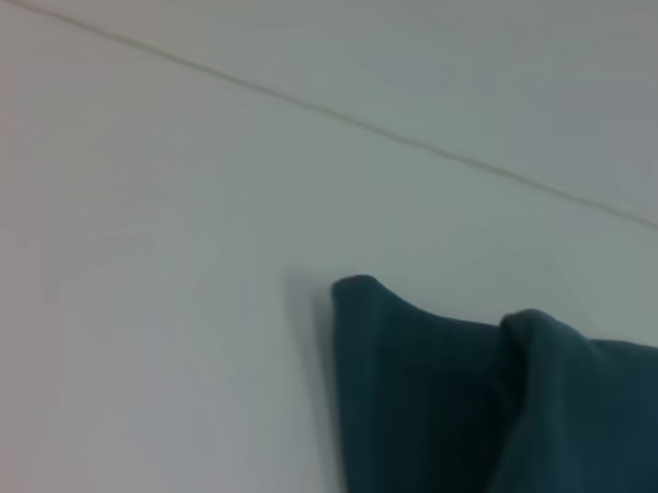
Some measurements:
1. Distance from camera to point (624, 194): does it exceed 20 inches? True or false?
False
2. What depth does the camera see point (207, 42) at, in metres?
0.32 metres
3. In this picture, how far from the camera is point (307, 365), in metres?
0.25 metres
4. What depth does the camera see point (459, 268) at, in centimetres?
30 centimetres
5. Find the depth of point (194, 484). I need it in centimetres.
21 centimetres
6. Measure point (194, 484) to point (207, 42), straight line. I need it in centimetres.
17 centimetres
